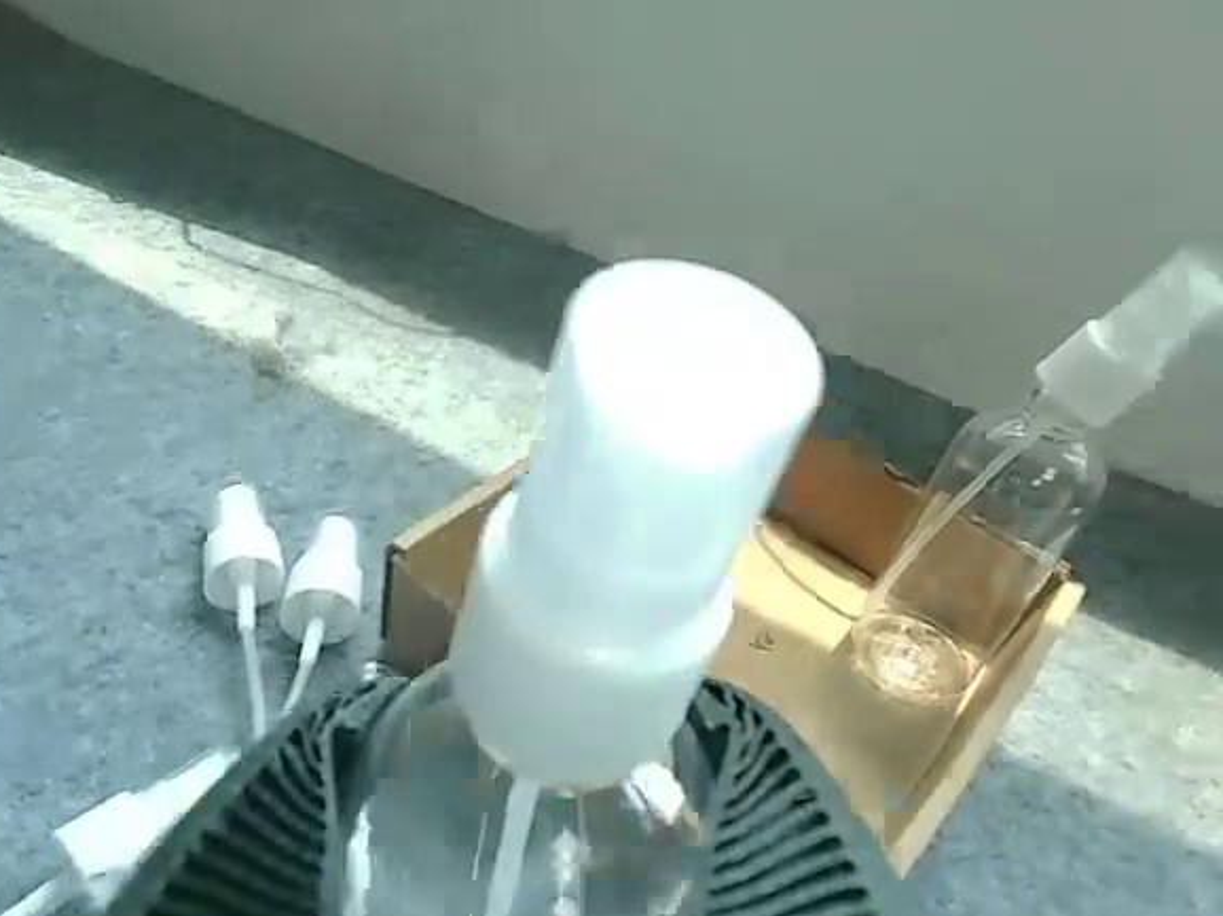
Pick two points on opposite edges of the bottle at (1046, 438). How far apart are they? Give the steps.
Physical span ≈ 14.3 cm
Opposite edges: (885, 691), (1149, 277)
Span in pixels = √((1149 − 885)² + (691 − 277)²) = 491 px
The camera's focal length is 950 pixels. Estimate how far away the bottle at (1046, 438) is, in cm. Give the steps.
Depth = focal length × physical span / span in pixels = 950 × 14.3 / 491 = 27.7 cm
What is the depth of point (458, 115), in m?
0.487
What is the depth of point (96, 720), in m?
0.259
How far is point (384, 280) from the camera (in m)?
0.444
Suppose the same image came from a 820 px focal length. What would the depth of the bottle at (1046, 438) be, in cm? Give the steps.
Depth = focal length × physical span / span in pixels = 820 × 14.3 / 491 = 23.9 cm
